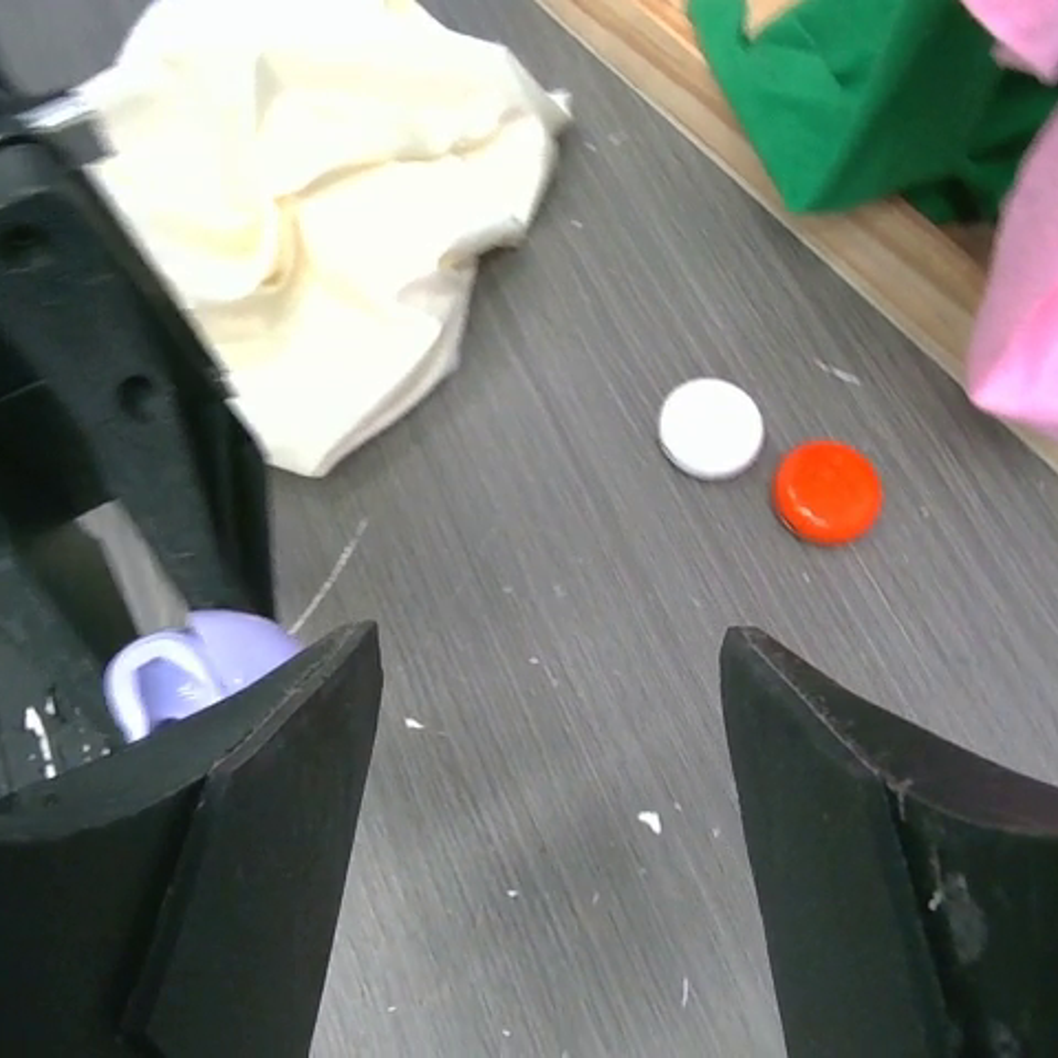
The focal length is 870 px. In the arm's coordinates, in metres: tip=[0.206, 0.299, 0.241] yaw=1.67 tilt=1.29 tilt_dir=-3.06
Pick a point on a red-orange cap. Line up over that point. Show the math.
Red-orange cap: at (825, 479)
Where the gripper would land: (519, 805)
Offset right in the image ≈ 0.137 m
Offset up in the image ≈ 0.140 m
Image right, in the arm's axes = (cos(yaw), sin(yaw)) = (cos(1.67), sin(1.67)) = (-0.099, 0.995)
Image up, in the arm's axes = (-sin(yaw), cos(yaw)) = (-0.995, -0.099)
Move = offset right × image right + offset up × image up = 0.137 × (-0.099, 0.995) + 0.140 × (-0.995, -0.099) = (-0.153, 0.122) m
Target = tip + move = (0.206, 0.299) + (-0.153, 0.122) = (0.053, 0.421) m
Distance to move = √((-0.153)² + 0.122²) = 0.196 m
Lined up to begin with (within 0.02 m)? 0.196 ≥ 0.02, so no
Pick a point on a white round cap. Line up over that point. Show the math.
White round cap: at (713, 424)
Where the gripper would land: (519, 805)
Offset right in the image ≈ 0.087 m
Offset up in the image ≈ 0.168 m
Image right, in the arm's axes = (cos(yaw), sin(yaw)) = (cos(1.67), sin(1.67)) = (-0.099, 0.995)
Image up, in the arm's axes = (-sin(yaw), cos(yaw)) = (-0.995, -0.099)
Move = offset right × image right + offset up × image up = 0.087 × (-0.099, 0.995) + 0.168 × (-0.995, -0.099) = (-0.176, 0.070) m
Target = tip + move = (0.206, 0.299) + (-0.176, 0.070) = (0.030, 0.369) m
Distance to move = √((-0.176)² + 0.070²) = 0.189 m
Lined up to begin with (within 0.02 m)? 0.189 ≥ 0.02, so no
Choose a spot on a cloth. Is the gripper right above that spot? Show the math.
Cloth: at (316, 170)
Where the gripper would land: (519, 805)
Offset right in the image ≈ -0.096 m
Offset up in the image ≈ 0.259 m
Image right, in the arm's axes = (cos(yaw), sin(yaw)) = (cos(1.67), sin(1.67)) = (-0.099, 0.995)
Image up, in the arm's axes = (-sin(yaw), cos(yaw)) = (-0.995, -0.099)
Move = offset right × image right + offset up × image up = -0.096 × (-0.099, 0.995) + 0.259 × (-0.995, -0.099) = (-0.248, -0.121) m
Target = tip + move = (0.206, 0.299) + (-0.248, -0.121) = (-0.042, 0.178) m
Distance to move = √((-0.248)² + (-0.121)²) = 0.276 m
Lined up (within 0.02 m)? 0.276 ≥ 0.02, so no
